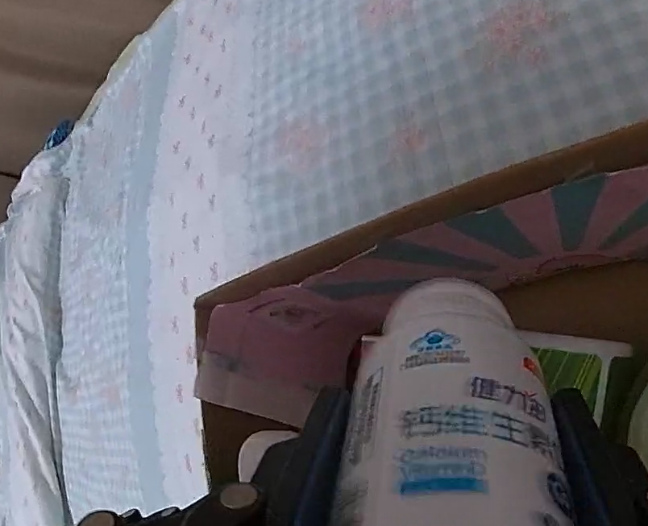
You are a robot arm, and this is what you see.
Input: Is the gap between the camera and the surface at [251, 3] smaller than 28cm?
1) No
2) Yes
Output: 1
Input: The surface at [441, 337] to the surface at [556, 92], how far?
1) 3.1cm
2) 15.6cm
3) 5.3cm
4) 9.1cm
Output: 2
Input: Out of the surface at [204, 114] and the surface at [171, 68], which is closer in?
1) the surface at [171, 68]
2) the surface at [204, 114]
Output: 2
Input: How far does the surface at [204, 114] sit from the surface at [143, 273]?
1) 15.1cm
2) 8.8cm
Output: 1
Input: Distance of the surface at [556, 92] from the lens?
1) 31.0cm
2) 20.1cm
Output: 2
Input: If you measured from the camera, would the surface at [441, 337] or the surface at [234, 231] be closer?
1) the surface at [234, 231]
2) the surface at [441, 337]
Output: 2
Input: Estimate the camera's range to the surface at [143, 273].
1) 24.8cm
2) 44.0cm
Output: 2
